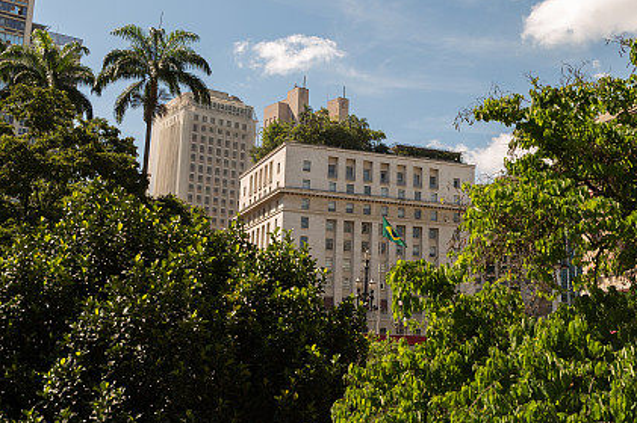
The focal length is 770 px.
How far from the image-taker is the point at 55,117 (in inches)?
1410

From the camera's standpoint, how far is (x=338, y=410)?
46.3 feet

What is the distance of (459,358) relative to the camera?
12479 mm

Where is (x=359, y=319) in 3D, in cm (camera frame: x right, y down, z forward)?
(108, 274, 1981)

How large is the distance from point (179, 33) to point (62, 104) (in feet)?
41.2

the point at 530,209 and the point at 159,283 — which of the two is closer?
the point at 530,209

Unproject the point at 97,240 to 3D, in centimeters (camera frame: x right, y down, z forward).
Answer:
(-465, 60, 1741)

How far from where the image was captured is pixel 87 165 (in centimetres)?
3277

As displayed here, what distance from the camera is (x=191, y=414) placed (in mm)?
14866

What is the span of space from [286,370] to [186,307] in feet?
8.69

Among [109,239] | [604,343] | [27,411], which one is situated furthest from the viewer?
[109,239]

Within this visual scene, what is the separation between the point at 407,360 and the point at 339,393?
3841 millimetres

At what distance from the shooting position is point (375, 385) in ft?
46.8

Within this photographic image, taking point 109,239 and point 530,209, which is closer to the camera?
point 530,209

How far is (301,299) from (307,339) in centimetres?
92

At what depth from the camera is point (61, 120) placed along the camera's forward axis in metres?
35.9

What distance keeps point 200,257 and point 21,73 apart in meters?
29.1

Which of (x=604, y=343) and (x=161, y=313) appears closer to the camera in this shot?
(x=604, y=343)

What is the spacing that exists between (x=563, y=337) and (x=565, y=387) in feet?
2.92

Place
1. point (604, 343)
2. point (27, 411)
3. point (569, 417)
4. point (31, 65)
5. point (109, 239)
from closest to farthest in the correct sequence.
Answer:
1. point (569, 417)
2. point (604, 343)
3. point (27, 411)
4. point (109, 239)
5. point (31, 65)

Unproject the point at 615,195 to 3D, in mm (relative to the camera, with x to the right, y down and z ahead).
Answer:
(5160, -258, 12824)

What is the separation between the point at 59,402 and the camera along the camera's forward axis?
14.3 meters

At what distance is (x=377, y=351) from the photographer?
1639 cm
